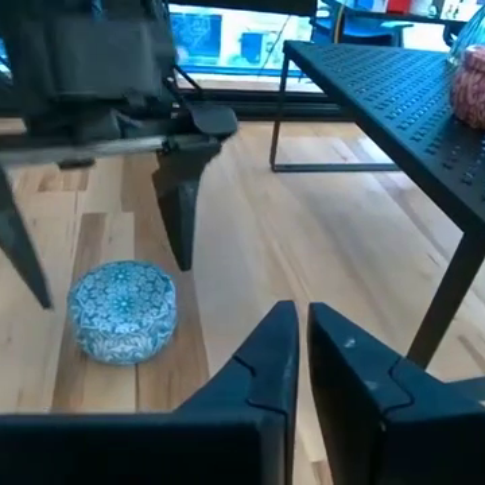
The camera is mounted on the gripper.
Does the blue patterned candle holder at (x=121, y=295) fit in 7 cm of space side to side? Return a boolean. True
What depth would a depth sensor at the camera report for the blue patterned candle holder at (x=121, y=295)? 26.0 cm, roughly.
